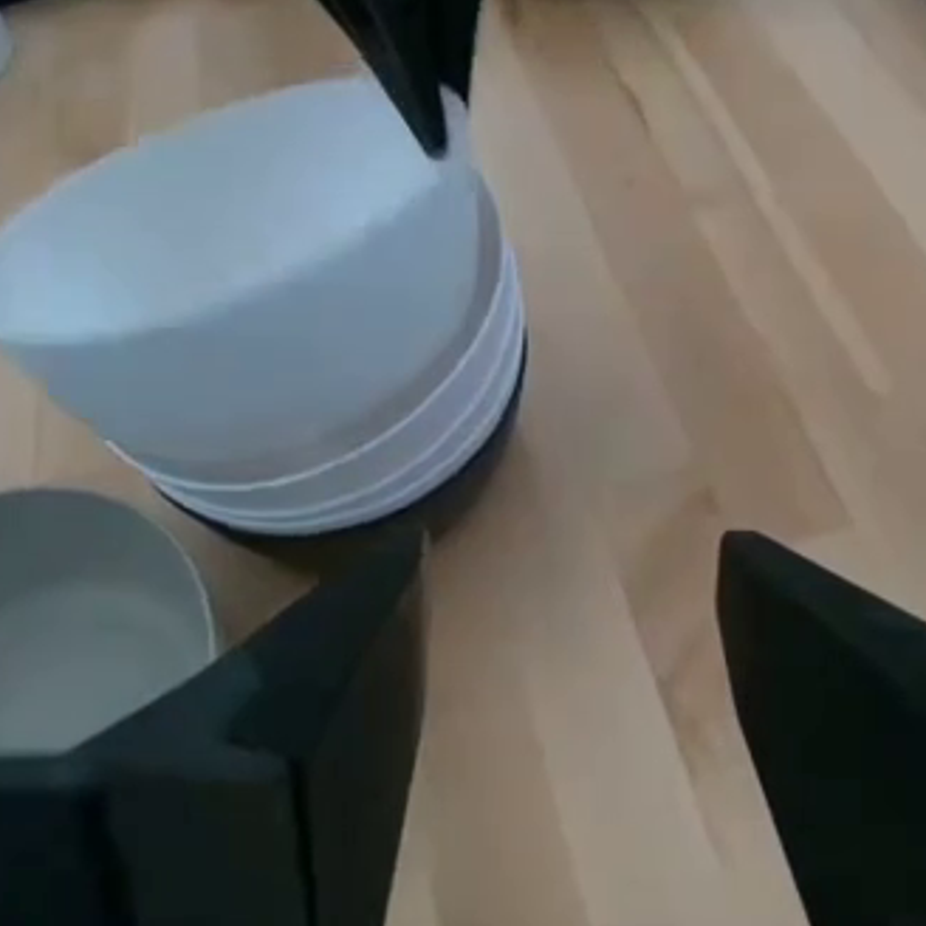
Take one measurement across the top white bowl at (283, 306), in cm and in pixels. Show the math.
Real size: about 15.1 cm
Edge pixels: (63, 405), (465, 122)
Size in pixels = sqrt((465 - 63)^2 + (405 - 122)^2) = 492 px
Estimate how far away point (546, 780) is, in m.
0.311
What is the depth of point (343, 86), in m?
0.329
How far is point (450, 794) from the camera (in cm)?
31.2
